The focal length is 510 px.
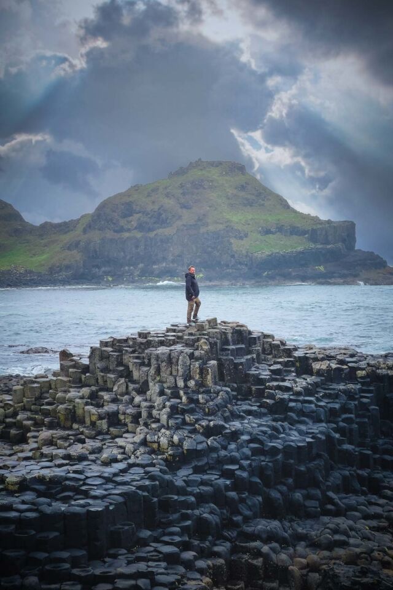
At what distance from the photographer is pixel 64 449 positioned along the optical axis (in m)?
15.1

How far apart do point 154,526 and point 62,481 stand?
2.41 m

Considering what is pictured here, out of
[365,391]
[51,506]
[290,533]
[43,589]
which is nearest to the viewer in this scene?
[43,589]

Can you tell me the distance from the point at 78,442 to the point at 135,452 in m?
2.41

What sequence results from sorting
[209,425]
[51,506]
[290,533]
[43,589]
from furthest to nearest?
1. [209,425]
2. [290,533]
3. [51,506]
4. [43,589]

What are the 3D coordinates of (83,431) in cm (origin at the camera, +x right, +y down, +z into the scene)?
(-379, 457, 1712)

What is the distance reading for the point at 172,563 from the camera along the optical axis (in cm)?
1076

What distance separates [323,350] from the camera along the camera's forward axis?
25766mm

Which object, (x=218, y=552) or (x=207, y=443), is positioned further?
(x=207, y=443)

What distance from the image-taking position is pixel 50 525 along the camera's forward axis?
34.6 ft

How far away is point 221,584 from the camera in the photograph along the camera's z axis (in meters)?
11.2

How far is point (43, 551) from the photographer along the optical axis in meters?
10.2

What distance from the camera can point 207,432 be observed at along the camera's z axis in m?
15.7

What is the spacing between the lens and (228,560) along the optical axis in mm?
11797

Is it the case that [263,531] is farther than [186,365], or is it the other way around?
[186,365]

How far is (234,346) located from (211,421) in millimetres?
5156

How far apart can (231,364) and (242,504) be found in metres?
6.46

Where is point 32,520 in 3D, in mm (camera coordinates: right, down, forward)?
(-3335, 4569, 10398)

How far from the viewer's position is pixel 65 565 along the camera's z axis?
9781 millimetres

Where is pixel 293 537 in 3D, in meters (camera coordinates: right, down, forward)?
(2.51, 6.30, 13.31)

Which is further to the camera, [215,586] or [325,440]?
[325,440]

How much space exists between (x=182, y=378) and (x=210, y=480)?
182 inches

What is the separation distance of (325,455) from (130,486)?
7357mm
